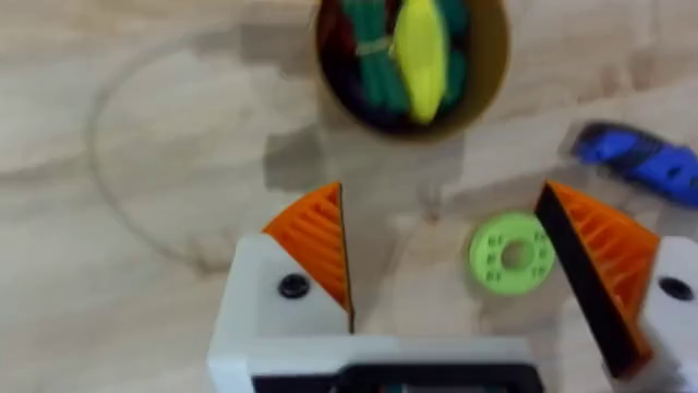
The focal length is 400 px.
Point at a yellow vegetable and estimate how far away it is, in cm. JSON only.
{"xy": [420, 27], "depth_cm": 28.2}
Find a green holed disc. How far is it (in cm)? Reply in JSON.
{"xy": [513, 251], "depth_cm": 40.9}
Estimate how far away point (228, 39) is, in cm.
35.2
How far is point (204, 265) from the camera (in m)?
0.372
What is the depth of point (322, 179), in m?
0.379
